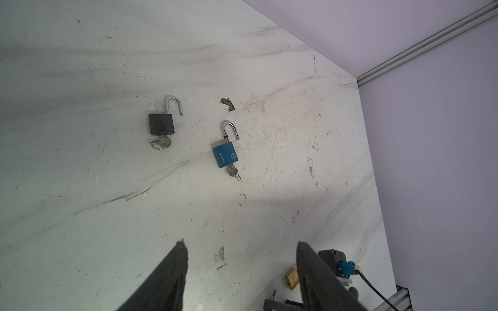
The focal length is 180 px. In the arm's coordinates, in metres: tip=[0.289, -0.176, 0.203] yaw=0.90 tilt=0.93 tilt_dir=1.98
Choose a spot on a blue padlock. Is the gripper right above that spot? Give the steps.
Blue padlock: pixel (226, 156)
Going straight down, the gripper lands at: (171, 230)
Gap right in the image ≈ 0.073 m
Gap up in the image ≈ 0.108 m
Image right, in the arm's axes = (cos(yaw), sin(yaw)) = (cos(0.90), sin(0.90)) = (0.622, 0.783)
Image up, in the arm's axes = (-sin(yaw), cos(yaw)) = (-0.783, 0.622)
Move = gap right * image right + gap up * image up = 0.073 * (0.622, 0.783) + 0.108 * (-0.783, 0.622) = (-0.039, 0.124) m
Goal = tip + move = (0.289, -0.176) + (-0.039, 0.124) = (0.250, -0.052) m
Distance to move = sqrt((-0.039)^2 + 0.124^2) = 0.130 m
Lined up (within 0.02 m)? 0.130 >= 0.02, so no
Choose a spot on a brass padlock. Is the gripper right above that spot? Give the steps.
Brass padlock: pixel (292, 279)
Going straight down, the gripper lands at: (171, 230)
Gap right in the image ≈ 0.220 m
Gap up in the image ≈ -0.087 m
Image right, in the arm's axes = (cos(yaw), sin(yaw)) = (cos(0.90), sin(0.90)) = (0.622, 0.783)
Image up, in the arm's axes = (-sin(yaw), cos(yaw)) = (-0.783, 0.622)
Move = gap right * image right + gap up * image up = 0.220 * (0.622, 0.783) + (-0.087) * (-0.783, 0.622) = (0.205, 0.118) m
Goal = tip + move = (0.289, -0.176) + (0.205, 0.118) = (0.494, -0.058) m
Distance to move = sqrt(0.205^2 + 0.118^2) = 0.237 m
Lined up (within 0.02 m)? 0.237 >= 0.02, so no
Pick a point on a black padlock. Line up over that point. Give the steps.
Black padlock: pixel (161, 123)
Going straight down, the gripper lands at: (171, 230)
Gap right in the image ≈ -0.033 m
Gap up in the image ≈ 0.138 m
Image right, in the arm's axes = (cos(yaw), sin(yaw)) = (cos(0.90), sin(0.90)) = (0.622, 0.783)
Image up, in the arm's axes = (-sin(yaw), cos(yaw)) = (-0.783, 0.622)
Move = gap right * image right + gap up * image up = -0.033 * (0.622, 0.783) + 0.138 * (-0.783, 0.622) = (-0.129, 0.060) m
Goal = tip + move = (0.289, -0.176) + (-0.129, 0.060) = (0.160, -0.116) m
Distance to move = sqrt((-0.129)^2 + 0.060^2) = 0.142 m
Lined up before the move (within 0.02 m)? 0.142 >= 0.02, so no
